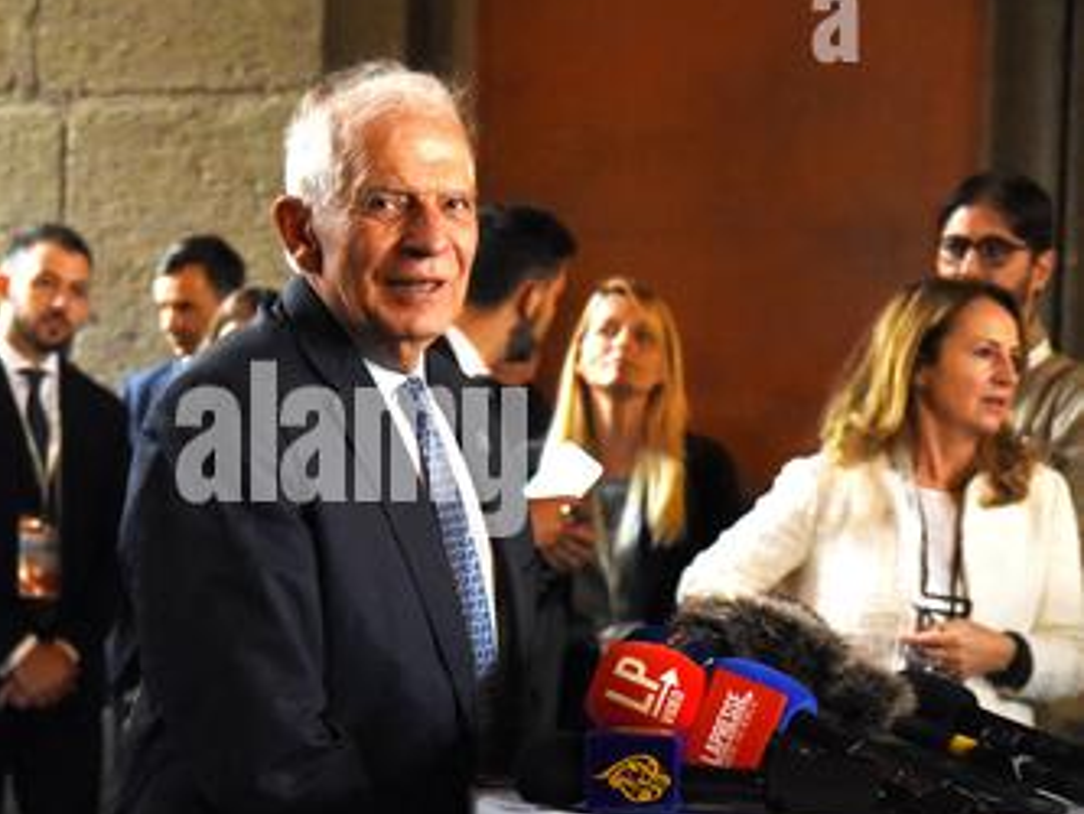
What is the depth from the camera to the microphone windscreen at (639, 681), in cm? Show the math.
Edges: (589, 686), (707, 685)
Actual size across the view ≈ 12.2 cm
Size in the image = √((707 − 589)² + (686 − 685)²) = 118 px
Focal length ≈ 2370 px
Distance from the camera = focal length × actual size ÷ size in the image = 2370 × 12.2 ÷ 118 = 245.0 cm
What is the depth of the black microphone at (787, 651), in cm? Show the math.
Edges: (685, 601), (911, 712)
Actual size across the view ≈ 27.5 cm
Size in the image = √((911 − 685)² + (712 − 601)²) = 252 px
Distance from the camera = focal length × actual size ÷ size in the image = 2370 × 27.5 ÷ 252 = 258.6 cm
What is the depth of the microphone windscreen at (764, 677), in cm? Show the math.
Edges: (720, 659), (791, 723)
Actual size across the view ≈ 10.0 cm
Size in the image = √((791 − 720)² + (723 − 659)²) = 96 px
Distance from the camera = focal length × actual size ÷ size in the image = 2370 × 10.0 ÷ 96 = 246.9 cm
